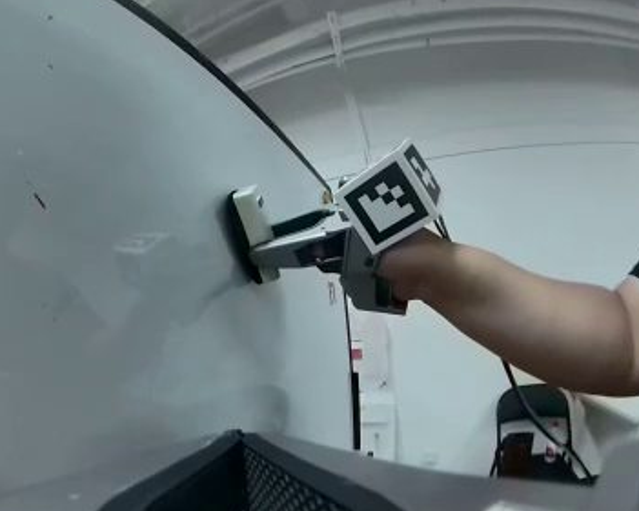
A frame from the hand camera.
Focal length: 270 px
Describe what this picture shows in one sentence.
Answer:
A person's arm holds a gripper device with a black-and-white marker cube on it, pressing an eraser against a whiteboard in a white-walled room.
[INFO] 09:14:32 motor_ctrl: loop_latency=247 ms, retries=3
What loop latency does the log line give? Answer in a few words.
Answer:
247 ms
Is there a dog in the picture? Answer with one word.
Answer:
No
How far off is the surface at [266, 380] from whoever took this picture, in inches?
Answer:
13.1 inches
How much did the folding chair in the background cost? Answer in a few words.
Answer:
Can't tell from the photo.
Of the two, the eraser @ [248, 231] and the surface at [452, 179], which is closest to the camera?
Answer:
the eraser @ [248, 231]
